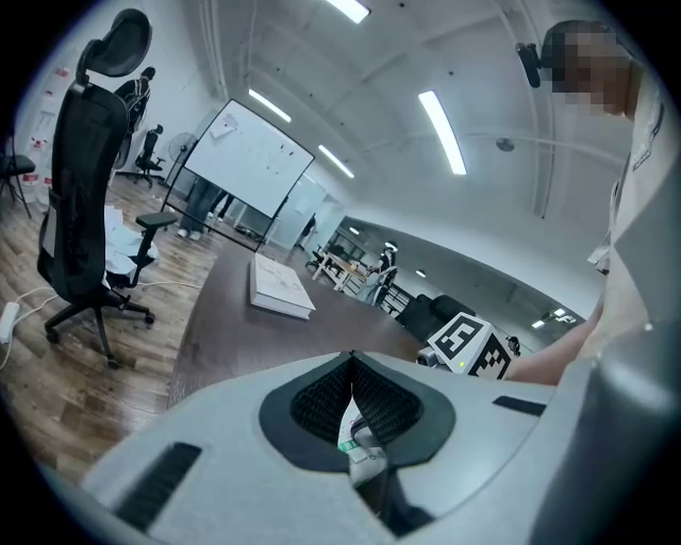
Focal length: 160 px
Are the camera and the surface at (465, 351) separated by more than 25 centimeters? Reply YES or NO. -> NO
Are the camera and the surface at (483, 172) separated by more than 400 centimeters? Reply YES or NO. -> NO
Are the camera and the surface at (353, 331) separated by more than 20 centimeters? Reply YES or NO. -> YES
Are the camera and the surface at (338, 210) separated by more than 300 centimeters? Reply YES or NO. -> YES
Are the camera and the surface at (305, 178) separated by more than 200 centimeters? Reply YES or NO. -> YES
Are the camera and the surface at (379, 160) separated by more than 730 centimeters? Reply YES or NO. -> NO
